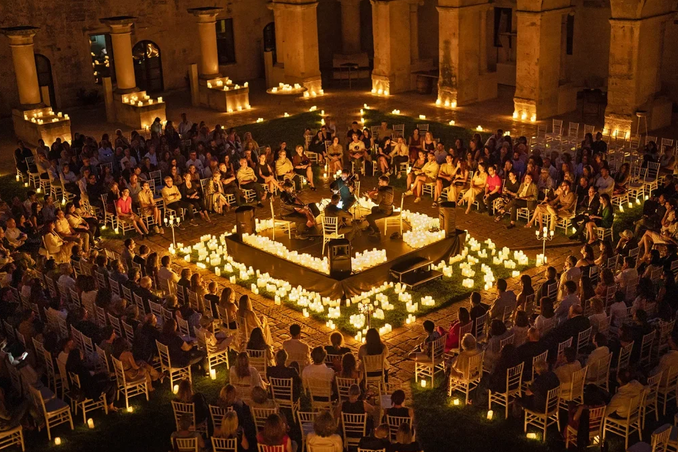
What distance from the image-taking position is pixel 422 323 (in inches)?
560

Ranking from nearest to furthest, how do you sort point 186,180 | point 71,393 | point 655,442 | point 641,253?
1. point 655,442
2. point 71,393
3. point 641,253
4. point 186,180

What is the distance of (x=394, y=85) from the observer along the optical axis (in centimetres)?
2968

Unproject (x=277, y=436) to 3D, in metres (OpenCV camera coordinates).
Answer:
(-0.66, 2.27, 9.93)

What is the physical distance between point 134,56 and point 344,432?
77.2ft

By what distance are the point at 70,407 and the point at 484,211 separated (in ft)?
32.1

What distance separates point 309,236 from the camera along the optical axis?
16.7 meters

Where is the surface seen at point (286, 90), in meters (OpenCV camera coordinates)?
(-1.71, -4.44, 30.20)

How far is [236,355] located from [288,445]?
3.45 meters

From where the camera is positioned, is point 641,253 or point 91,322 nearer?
point 91,322

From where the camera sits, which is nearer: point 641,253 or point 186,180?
point 641,253

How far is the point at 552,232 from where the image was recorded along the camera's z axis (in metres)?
17.3

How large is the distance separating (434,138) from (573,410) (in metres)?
14.8

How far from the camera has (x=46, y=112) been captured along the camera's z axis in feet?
84.1

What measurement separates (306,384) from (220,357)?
211 cm

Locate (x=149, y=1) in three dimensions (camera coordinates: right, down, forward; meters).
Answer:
(-6.39, -7.56, 31.02)

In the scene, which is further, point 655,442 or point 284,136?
point 284,136

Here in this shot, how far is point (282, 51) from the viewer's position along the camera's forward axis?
101 feet

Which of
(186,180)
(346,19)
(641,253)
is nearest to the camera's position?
(641,253)

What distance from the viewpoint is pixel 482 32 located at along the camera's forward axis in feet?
90.1

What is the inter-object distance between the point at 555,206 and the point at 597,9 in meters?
12.8

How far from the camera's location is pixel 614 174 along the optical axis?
1841 centimetres

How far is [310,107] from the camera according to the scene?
93.4 feet
